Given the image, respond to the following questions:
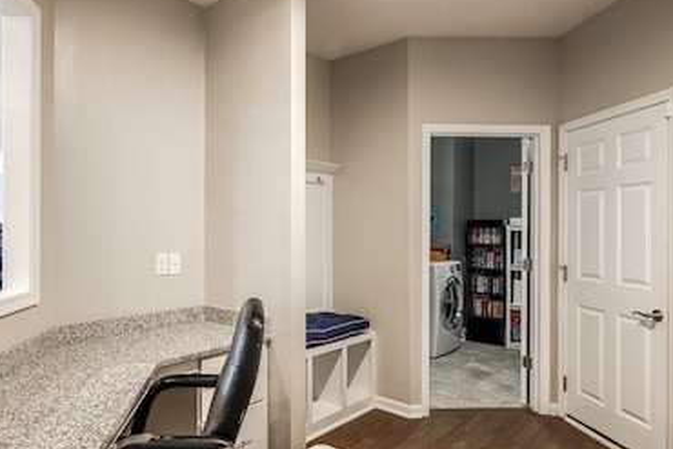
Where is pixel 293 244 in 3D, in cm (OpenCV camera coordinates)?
(-24, 10, 233)

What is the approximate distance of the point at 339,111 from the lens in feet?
12.2

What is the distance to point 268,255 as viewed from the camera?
2366mm

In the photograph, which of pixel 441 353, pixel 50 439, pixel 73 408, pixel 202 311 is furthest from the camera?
pixel 441 353

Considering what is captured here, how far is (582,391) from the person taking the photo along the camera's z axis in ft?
10.9

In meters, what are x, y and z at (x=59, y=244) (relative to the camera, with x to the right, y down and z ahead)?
(-1.32, 0.09, 1.96)

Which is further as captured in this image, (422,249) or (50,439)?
(422,249)

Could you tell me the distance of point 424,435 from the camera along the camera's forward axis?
307 centimetres

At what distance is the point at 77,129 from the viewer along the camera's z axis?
6.69 feet

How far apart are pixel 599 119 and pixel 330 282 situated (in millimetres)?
2049

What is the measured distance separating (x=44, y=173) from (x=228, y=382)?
1.32 m

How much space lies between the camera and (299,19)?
240 cm

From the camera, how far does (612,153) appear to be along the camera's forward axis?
3119mm

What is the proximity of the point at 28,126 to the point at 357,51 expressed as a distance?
256 centimetres

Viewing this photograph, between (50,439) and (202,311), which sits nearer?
(50,439)

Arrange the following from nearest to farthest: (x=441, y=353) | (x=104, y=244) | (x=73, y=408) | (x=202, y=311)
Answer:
(x=73, y=408)
(x=104, y=244)
(x=202, y=311)
(x=441, y=353)

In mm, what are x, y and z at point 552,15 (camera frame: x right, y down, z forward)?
(1286, -1305, 3215)

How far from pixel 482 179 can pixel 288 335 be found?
443 cm

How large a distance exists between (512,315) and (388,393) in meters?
2.49

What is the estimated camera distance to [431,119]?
3.44m

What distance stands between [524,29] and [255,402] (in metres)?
2.96

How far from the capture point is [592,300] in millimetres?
3256

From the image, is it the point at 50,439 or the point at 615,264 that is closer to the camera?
the point at 50,439
